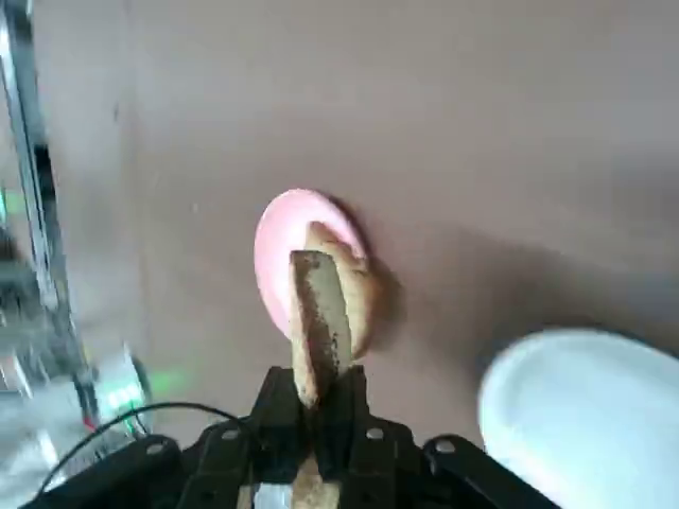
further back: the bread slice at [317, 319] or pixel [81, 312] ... Pixel [81, 312]
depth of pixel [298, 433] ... 110 mm
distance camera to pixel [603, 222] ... 288 mm
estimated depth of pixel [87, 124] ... 1097 mm
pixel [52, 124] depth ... 1376 mm
